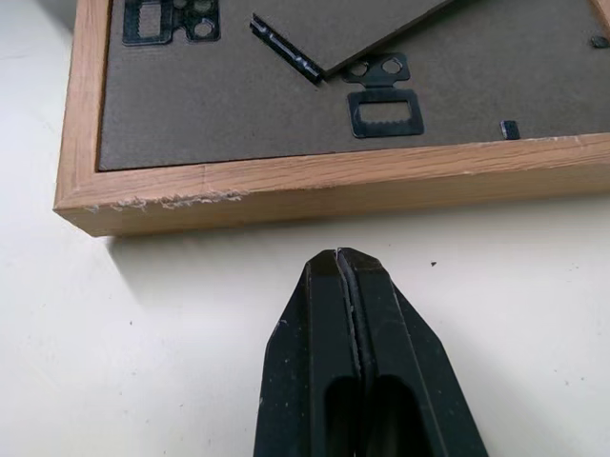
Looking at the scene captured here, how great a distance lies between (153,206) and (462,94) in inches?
4.01

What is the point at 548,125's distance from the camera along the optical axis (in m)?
0.12

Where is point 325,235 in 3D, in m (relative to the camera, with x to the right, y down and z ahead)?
(0.008, 0.002, 0.120)

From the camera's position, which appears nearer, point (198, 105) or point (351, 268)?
point (351, 268)

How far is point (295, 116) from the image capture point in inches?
4.43

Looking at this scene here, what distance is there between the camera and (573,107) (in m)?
0.12

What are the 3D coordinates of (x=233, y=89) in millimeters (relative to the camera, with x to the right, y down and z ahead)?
(-20, -43, 115)

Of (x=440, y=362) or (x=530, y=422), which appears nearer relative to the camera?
(x=440, y=362)

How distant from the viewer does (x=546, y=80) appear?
12.6 centimetres

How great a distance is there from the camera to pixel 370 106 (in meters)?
0.12

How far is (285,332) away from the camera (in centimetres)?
6.7

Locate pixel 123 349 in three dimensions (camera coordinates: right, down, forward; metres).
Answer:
(-0.049, 0.034, 0.104)

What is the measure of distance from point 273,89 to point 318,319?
7.9cm

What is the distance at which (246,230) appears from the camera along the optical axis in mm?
119

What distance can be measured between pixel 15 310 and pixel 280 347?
9.0cm

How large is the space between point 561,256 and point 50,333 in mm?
159

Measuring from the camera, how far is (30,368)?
0.10m

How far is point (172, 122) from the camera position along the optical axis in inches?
4.27

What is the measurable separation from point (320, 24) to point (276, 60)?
2.0 cm

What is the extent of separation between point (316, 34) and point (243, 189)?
0.201ft

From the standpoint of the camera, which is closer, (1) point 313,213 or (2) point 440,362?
(2) point 440,362
